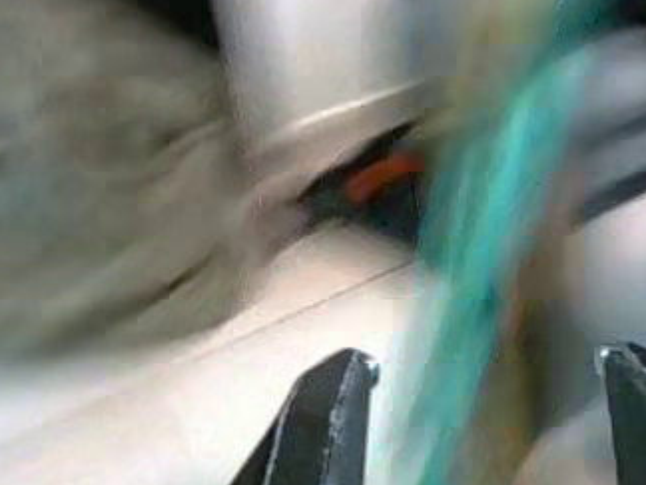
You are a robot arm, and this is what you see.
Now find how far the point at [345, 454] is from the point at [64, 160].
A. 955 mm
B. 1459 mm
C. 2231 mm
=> A
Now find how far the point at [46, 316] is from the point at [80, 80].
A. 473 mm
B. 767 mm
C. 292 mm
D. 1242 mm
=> C
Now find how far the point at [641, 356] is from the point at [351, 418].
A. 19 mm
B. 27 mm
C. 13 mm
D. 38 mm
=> D
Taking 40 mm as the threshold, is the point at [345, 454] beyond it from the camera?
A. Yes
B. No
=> A
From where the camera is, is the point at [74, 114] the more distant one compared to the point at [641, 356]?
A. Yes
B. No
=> A
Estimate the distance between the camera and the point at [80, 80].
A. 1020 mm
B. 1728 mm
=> A
